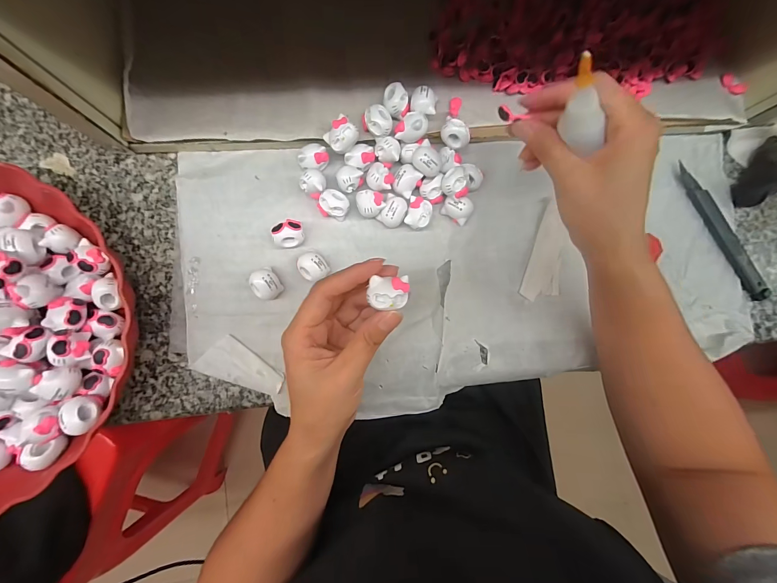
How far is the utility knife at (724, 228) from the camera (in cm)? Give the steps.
Opposite edges: (678, 162), (763, 300)
Physical size across the view ~ 15.1 cm
Size in pixels = sqrt((763 - 678)**2 + (300 - 162)**2) = 162 px
Focal length ~ 330 px
Distance = focal length * physical size / size in pixels = 330 * 15.1 / 162 = 30.8 cm
